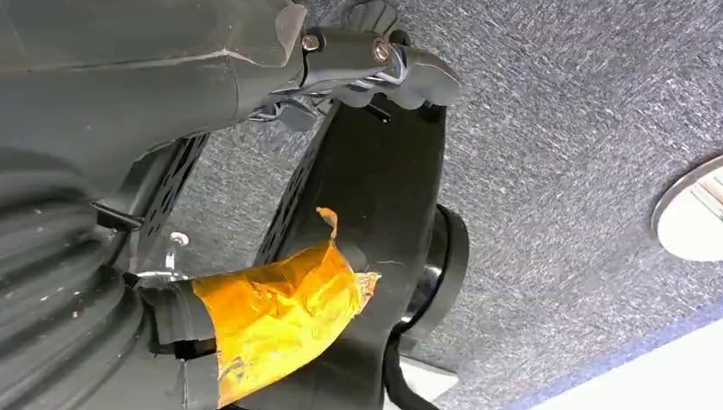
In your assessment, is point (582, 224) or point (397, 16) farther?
point (582, 224)

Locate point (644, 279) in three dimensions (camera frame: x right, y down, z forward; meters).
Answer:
(0.840, 0.222, 1.107)

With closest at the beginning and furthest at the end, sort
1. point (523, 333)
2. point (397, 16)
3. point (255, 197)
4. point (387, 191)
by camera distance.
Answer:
point (387, 191) < point (397, 16) < point (255, 197) < point (523, 333)

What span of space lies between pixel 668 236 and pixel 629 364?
2.012ft

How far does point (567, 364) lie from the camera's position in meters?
1.37

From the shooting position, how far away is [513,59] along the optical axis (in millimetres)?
772

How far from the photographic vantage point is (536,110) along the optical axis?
833 millimetres

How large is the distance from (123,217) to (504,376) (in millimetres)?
1535

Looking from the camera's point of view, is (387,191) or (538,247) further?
(538,247)

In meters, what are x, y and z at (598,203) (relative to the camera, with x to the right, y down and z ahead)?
(0.608, -0.004, 0.962)

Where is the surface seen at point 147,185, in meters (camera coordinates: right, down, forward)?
(-0.131, -0.012, 0.232)

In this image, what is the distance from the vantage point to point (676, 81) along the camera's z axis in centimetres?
78.0

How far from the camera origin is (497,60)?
2.545ft

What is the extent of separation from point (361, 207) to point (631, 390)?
1.65 meters

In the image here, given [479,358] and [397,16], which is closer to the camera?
[397,16]

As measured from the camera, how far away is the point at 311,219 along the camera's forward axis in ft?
0.88

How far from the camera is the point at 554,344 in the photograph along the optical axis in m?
1.31

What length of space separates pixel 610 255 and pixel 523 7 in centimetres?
73.8

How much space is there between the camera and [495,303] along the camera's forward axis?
1.20 m

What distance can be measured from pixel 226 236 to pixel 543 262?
90.8 centimetres

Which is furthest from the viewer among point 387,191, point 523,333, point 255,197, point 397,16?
point 523,333

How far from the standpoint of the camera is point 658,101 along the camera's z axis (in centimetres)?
80.6

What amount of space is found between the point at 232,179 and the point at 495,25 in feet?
2.25
